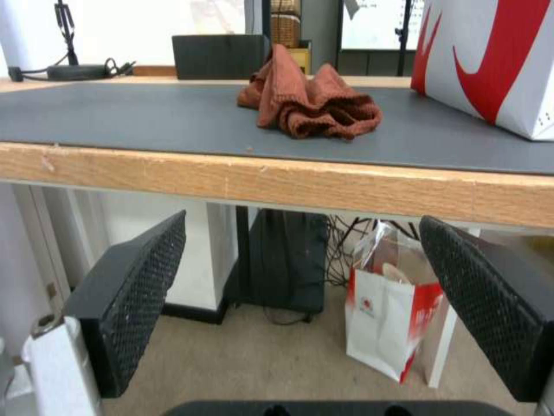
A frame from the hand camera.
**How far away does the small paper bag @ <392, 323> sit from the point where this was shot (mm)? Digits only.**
916

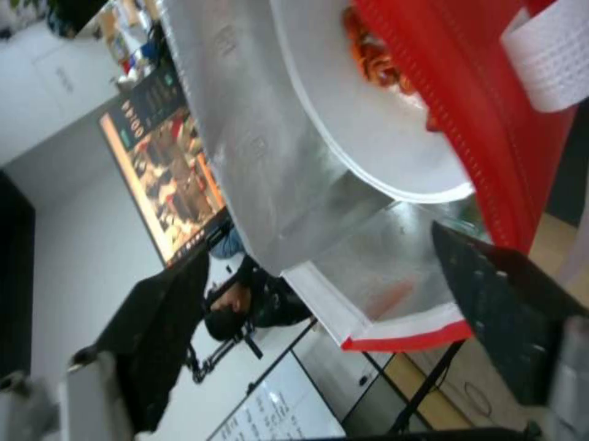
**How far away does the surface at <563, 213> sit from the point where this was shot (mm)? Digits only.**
395

